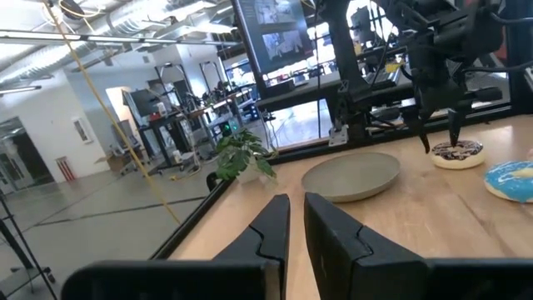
<question>Should you shift left or right to be lined up with the blue-iced donut? Answer in JSON.</question>
<answer>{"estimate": "right"}</answer>
<question>What's the along-axis gap between the gripper tips and the blue-iced donut? Use centimetres. Answer in JSON.</question>
<answer>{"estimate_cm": 24}</answer>
